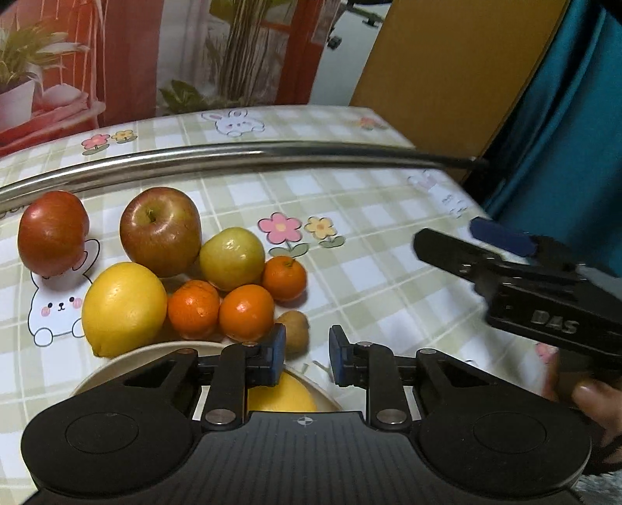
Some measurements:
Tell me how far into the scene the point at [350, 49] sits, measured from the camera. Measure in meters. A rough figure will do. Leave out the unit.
0.74
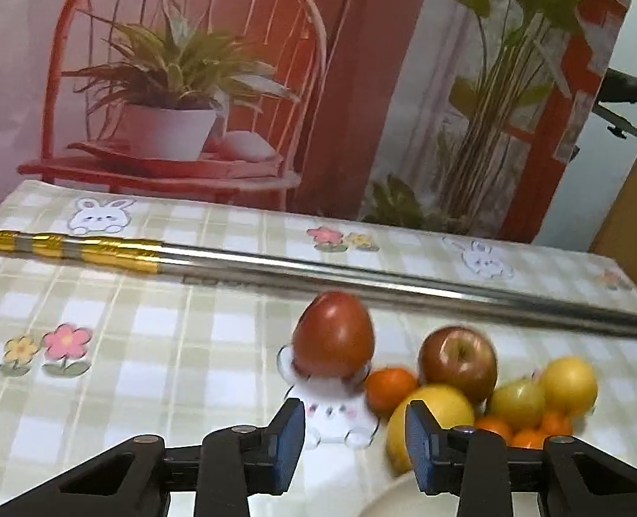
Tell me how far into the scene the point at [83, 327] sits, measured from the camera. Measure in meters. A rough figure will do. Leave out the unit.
0.31
